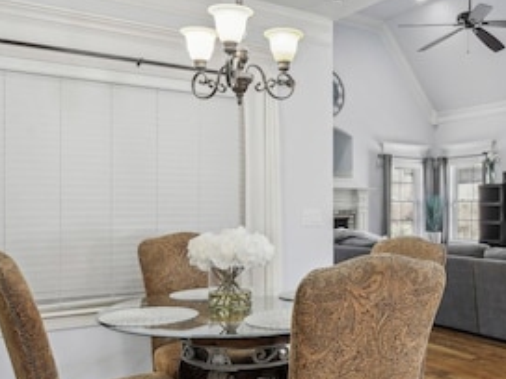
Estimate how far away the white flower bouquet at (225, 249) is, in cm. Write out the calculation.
Endpoints: (186, 249), (275, 248)
Actual size ≈ 36.4 cm
Size in pixels = √((275 - 186)² + (249 - 248)²) = 89 px
Focal length ≈ 610 px
Distance = focal length × actual size / size in pixels = 610 × 36.4 / 89 = 249.5 cm
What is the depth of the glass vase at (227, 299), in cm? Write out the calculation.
Endpoints: (229, 267), (232, 332)
Actual size ≈ 27.8 cm
Size in pixels = √((232 - 229)² + (332 - 267)²) = 65 px
Distance = focal length × actual size / size in pixels = 610 × 27.8 / 65 = 260.9 cm
